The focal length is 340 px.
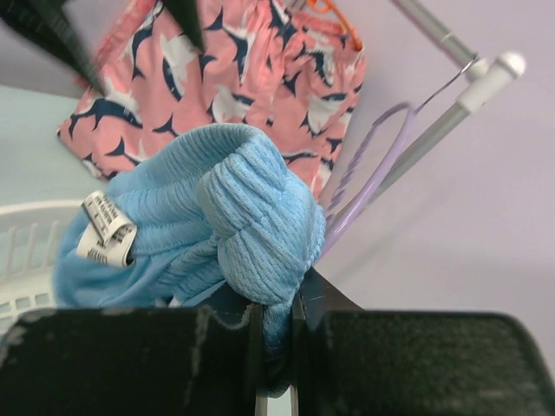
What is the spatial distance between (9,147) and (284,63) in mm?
502

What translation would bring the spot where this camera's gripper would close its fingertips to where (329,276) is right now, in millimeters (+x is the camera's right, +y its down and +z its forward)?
(121, 150, 701)

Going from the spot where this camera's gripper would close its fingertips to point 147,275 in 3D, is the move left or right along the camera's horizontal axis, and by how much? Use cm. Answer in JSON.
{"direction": "left", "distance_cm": 5.4}

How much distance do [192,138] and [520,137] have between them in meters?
0.638

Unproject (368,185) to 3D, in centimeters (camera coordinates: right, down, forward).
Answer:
(8.4, -2.4, 32.9)

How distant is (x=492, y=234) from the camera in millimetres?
604

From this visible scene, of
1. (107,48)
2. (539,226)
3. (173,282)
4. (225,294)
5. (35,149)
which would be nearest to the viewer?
(225,294)

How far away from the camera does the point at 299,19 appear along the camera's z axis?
2.010 feet

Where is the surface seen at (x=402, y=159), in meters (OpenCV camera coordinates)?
(0.141, -0.059, 0.393)

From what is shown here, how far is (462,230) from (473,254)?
4.6 centimetres

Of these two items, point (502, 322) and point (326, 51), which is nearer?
point (502, 322)

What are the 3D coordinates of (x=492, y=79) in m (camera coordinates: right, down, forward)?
(0.208, -0.129, 0.331)

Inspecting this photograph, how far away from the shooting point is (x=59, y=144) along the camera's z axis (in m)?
0.641

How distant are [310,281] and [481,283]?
2.108 ft

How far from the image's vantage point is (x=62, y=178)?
1.978ft

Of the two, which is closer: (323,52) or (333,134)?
(323,52)

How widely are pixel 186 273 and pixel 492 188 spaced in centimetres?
62.9

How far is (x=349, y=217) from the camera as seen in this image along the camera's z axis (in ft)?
1.035

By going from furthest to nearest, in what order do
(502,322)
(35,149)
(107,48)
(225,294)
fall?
(107,48) → (35,149) → (225,294) → (502,322)

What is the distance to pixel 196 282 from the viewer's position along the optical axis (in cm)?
13.0

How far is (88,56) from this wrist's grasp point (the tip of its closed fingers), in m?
0.188

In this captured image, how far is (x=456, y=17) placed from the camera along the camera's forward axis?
627 millimetres

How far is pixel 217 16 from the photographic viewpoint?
0.531m

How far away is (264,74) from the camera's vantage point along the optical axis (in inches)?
23.30

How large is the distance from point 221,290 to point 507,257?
25.57 inches

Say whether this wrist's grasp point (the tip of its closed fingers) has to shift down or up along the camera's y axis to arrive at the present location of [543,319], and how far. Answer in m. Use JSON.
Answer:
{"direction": "down", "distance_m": 0.165}
